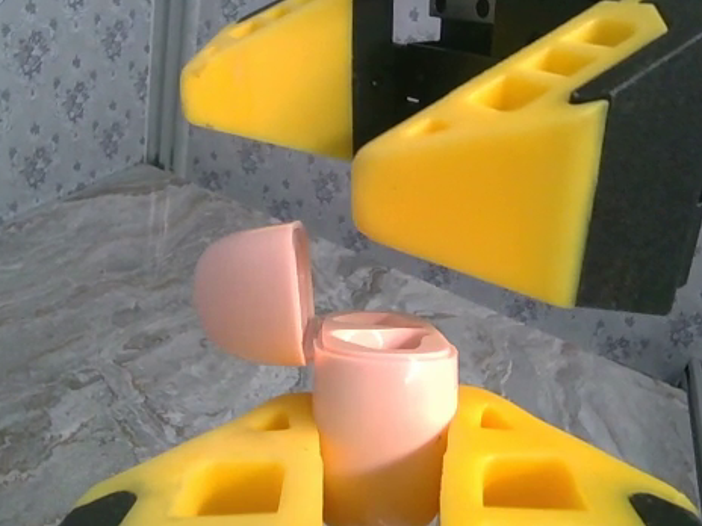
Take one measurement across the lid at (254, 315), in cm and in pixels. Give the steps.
True size ~ 2.0 cm
Opposite edges: (254, 230), (254, 362)
Size in the image = 362 - 230 = 132 px
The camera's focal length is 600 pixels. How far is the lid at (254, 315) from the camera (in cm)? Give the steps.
Depth = focal length * true size / size in the image = 600 * 2.0 / 132 = 9.1 cm
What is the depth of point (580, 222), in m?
0.093
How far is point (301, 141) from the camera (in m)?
0.190
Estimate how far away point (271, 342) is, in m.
0.086
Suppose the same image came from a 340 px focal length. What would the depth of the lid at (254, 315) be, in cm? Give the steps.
Depth = focal length * true size / size in the image = 340 * 2.0 / 132 = 5.2 cm
